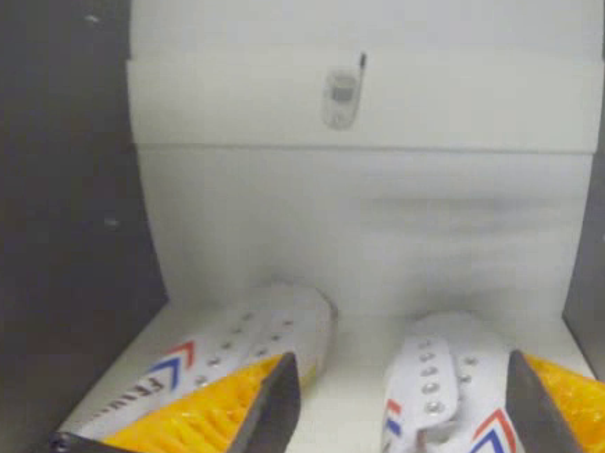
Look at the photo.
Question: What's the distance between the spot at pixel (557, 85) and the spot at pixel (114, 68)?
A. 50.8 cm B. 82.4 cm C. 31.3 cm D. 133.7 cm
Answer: C

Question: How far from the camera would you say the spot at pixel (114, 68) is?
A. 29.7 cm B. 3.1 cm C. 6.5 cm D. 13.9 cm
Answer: A

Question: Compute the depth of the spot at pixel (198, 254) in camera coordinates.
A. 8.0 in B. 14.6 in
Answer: B

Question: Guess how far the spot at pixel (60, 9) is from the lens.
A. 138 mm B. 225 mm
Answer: B

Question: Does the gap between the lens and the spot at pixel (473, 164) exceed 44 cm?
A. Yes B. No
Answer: B

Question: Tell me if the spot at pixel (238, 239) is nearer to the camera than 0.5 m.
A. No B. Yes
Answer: B

